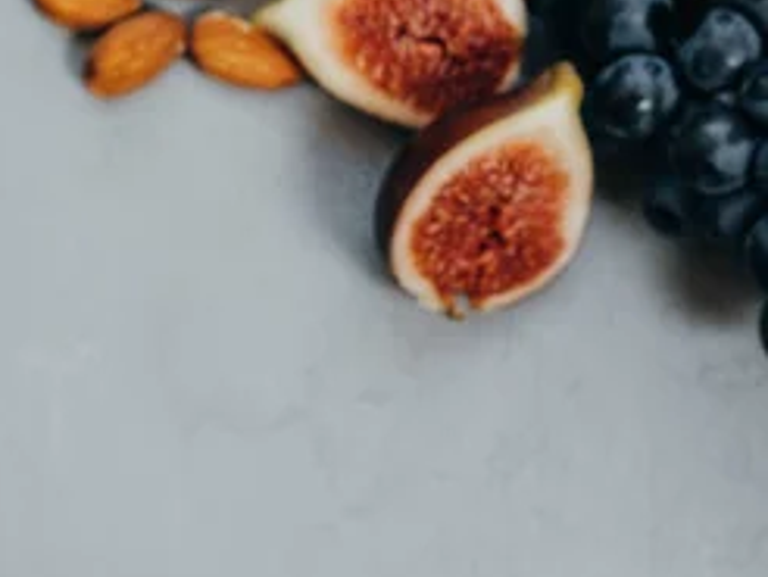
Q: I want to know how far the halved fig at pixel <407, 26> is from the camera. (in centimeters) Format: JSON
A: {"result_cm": 80.7}
